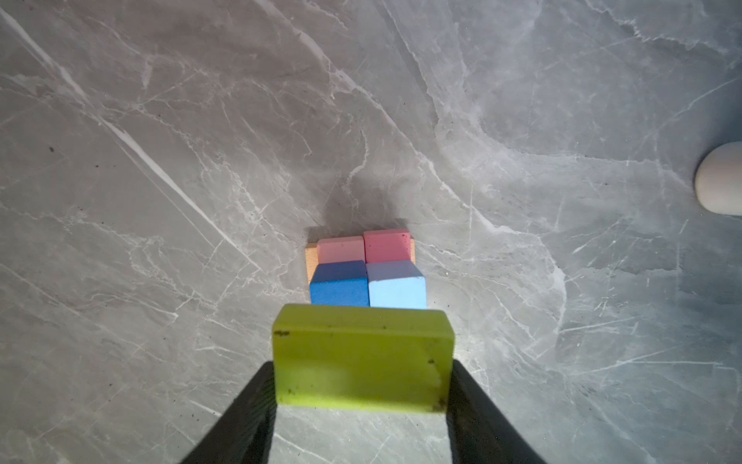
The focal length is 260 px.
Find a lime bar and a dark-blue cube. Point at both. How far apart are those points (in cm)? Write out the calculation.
Lime bar: at (354, 358), depth ≈ 8.7 cm
Dark-blue cube: at (338, 285), depth ≈ 13.1 cm
Difference in the image plane ≈ 1.6 cm
Depth difference = 13.1 − 8.7 = 4.4 cm
Straight-line distance = √(difference in the image plane² + depth difference²) = √(1.6² + 4.4²) = 4.7 cm
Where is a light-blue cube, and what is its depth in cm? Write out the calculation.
Location: (395, 277)
Edges: (368, 287), (425, 284)
Size in pixels = √((425 − 368)² + (287 − 284)²) = 57 px
Physical size ≈ 2.9 cm
Depth = focal length × physical size / size in pixels = 260 × 2.9 / 57 = 13.2 cm
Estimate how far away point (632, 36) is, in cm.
18.1
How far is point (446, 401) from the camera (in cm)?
8.7
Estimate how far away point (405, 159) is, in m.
0.18
